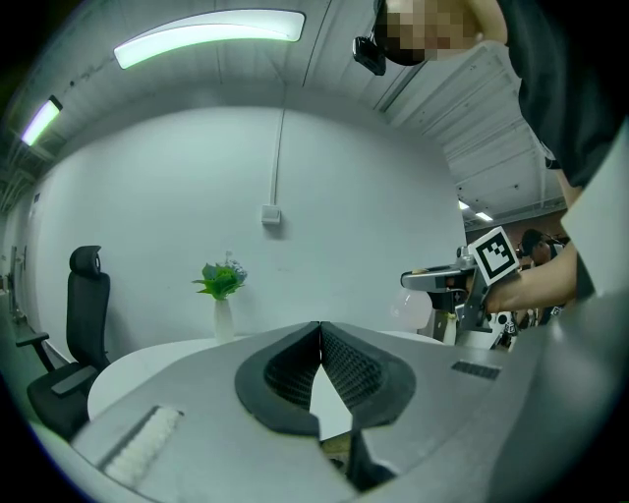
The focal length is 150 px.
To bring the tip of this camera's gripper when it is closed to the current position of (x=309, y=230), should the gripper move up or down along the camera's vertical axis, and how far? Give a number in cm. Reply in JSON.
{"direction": "up", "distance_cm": 16.2}

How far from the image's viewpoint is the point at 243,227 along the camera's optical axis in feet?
2.284

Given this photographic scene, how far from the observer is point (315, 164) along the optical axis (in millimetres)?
824

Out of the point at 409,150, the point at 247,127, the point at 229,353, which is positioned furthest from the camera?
the point at 409,150

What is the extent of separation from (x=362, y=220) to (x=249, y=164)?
734 millimetres

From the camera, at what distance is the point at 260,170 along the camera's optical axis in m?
0.744

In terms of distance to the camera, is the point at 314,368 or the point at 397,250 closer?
the point at 314,368

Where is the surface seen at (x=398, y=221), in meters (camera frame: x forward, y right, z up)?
(0.924, 0.567, 0.201)

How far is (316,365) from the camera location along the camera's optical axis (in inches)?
3.87

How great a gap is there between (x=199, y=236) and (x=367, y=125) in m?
1.450

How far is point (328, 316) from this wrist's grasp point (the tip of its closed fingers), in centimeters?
70.7

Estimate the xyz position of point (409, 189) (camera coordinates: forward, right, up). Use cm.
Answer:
(99.0, 73.0, 48.1)

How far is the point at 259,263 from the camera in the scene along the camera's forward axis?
2.292 ft

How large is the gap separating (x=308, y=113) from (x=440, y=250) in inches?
58.74

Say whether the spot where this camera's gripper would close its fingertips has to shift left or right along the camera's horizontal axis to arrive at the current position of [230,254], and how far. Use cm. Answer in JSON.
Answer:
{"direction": "left", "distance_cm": 37.7}

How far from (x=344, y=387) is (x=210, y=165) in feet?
3.414

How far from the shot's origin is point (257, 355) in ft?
0.205

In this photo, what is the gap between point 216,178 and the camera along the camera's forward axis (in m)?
0.683

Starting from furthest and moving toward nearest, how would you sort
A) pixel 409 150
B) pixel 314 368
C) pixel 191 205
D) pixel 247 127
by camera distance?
pixel 409 150, pixel 247 127, pixel 191 205, pixel 314 368

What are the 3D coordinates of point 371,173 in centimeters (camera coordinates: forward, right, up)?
(91.4, 38.2, 53.2)

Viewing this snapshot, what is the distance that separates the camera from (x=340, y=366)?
7.8 centimetres

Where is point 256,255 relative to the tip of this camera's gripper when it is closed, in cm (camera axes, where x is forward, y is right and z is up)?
(58.8, -29.8, 2.9)

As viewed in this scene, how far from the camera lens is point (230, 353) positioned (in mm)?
63

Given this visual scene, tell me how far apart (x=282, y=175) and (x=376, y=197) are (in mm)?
606

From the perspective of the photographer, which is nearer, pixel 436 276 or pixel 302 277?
pixel 436 276

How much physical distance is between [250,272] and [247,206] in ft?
1.105
